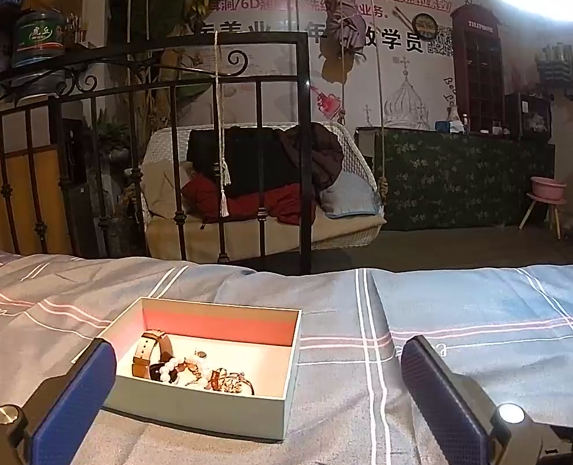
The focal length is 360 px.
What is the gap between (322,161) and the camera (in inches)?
67.43

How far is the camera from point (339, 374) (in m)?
0.342

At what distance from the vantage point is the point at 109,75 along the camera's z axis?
2.113 m

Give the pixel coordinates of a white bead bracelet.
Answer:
(173, 367)

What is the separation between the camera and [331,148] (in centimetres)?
183.6

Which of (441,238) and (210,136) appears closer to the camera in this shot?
(210,136)

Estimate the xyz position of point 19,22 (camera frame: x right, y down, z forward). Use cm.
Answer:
(-109.9, -90.5, 97.4)

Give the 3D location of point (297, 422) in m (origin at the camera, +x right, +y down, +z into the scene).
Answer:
(0.012, 0.165, 0.276)

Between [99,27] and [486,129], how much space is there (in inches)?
125.43

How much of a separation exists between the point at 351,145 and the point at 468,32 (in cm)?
190.0

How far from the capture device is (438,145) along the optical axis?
237.7 cm

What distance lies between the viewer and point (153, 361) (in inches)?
11.79

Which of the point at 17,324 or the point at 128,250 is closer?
the point at 17,324

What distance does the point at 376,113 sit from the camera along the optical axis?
2.662 meters

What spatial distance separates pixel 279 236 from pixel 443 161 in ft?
5.283

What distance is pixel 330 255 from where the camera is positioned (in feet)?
6.638

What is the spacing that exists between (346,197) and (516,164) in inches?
75.78

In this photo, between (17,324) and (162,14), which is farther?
(162,14)
